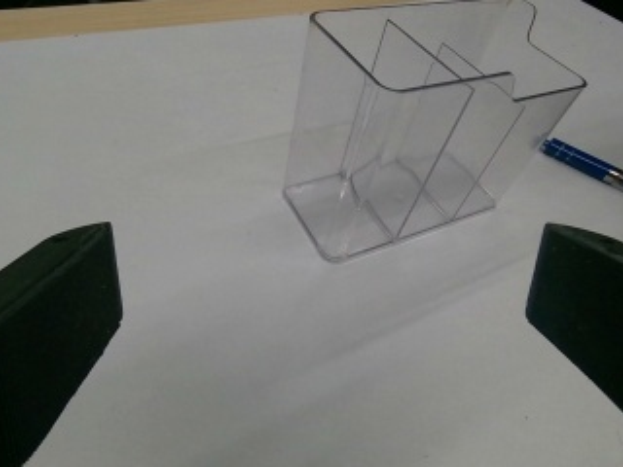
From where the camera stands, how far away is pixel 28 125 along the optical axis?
24.7 centimetres

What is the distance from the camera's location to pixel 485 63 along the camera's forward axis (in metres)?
0.24

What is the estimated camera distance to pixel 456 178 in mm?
213

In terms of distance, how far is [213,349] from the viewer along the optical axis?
18.1 centimetres

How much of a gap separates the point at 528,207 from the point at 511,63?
92 millimetres

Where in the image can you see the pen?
[579, 160]

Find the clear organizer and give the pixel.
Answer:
(429, 127)

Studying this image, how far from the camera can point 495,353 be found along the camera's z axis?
0.20 m

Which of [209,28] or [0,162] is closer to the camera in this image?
[0,162]

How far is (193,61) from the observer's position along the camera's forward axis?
31.8cm

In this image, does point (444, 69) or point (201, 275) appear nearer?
point (444, 69)

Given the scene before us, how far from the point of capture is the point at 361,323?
0.661ft

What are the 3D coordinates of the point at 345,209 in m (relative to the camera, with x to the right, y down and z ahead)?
(0.015, -0.011, 0.193)

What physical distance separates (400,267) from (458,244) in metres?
0.04

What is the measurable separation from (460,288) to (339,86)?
12.4cm

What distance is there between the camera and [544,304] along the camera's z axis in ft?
0.30

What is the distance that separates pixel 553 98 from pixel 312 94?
0.11 metres

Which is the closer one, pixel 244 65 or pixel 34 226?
pixel 34 226

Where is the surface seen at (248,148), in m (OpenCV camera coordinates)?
(-0.040, -0.053, 0.266)
